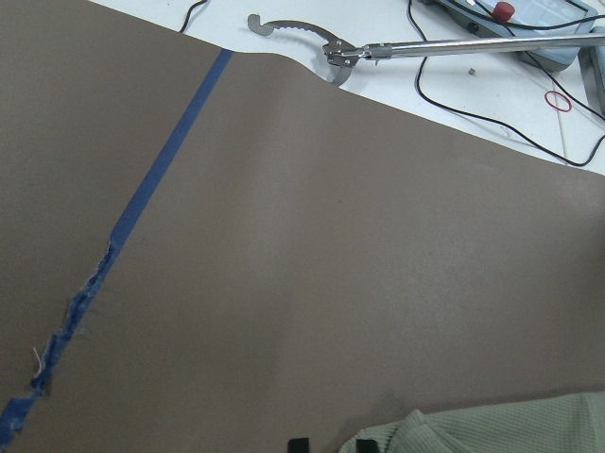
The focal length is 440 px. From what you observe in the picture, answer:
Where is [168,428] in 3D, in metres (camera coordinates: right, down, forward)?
(-0.063, 0.094, 0.206)

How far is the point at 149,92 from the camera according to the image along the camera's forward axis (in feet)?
1.042

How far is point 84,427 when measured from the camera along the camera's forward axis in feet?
0.651

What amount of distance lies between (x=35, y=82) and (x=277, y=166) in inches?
6.86

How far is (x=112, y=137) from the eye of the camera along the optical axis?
0.948 ft

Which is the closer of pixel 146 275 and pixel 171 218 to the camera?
pixel 146 275

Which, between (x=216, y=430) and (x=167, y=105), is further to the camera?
(x=167, y=105)

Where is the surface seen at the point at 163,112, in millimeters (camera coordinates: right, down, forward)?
(-99, -82, 311)

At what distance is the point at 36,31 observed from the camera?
1.066ft

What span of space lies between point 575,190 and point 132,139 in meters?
0.350

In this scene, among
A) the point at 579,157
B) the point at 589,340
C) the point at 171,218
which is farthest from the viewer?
the point at 579,157

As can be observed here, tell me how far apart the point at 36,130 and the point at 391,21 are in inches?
20.99

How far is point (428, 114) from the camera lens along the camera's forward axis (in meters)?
0.550

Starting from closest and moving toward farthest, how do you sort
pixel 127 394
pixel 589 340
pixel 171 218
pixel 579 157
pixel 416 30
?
pixel 127 394
pixel 171 218
pixel 589 340
pixel 579 157
pixel 416 30

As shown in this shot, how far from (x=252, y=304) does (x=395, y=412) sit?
0.317ft

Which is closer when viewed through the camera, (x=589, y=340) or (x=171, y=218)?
(x=171, y=218)

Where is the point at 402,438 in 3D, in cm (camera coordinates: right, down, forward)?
(5.0, 10.7, 22.3)

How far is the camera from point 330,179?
1.025 ft

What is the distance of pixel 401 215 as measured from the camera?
0.310 m

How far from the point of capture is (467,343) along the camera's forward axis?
26.6 cm

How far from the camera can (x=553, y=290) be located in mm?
304

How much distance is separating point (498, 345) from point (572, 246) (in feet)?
0.388

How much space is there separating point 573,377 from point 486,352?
58 millimetres
